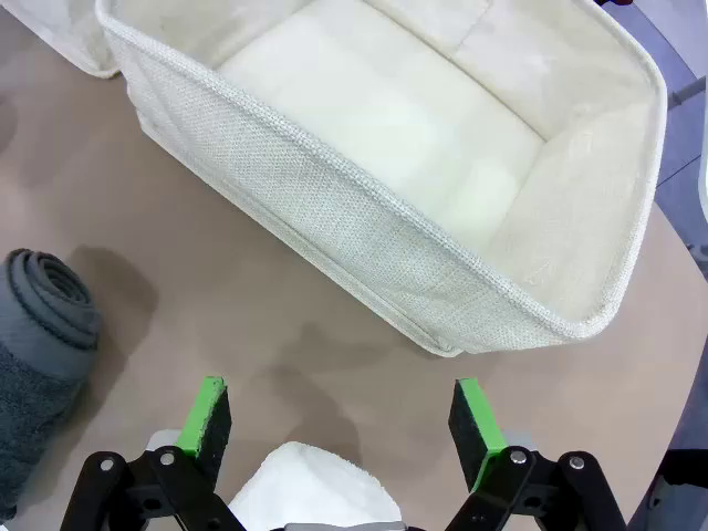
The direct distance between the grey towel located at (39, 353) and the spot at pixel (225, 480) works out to 5.4 inches.
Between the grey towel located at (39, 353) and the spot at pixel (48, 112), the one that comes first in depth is the grey towel located at (39, 353).
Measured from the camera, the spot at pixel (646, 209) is 6.0 inches away.
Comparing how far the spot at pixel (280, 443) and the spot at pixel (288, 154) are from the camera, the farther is the spot at pixel (280, 443).
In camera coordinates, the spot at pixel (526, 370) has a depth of 10.7 inches.
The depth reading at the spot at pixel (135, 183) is 9.1 inches.
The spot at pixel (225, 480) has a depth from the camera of 8.7 inches.
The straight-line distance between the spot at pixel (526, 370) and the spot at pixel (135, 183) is 11.8 inches.
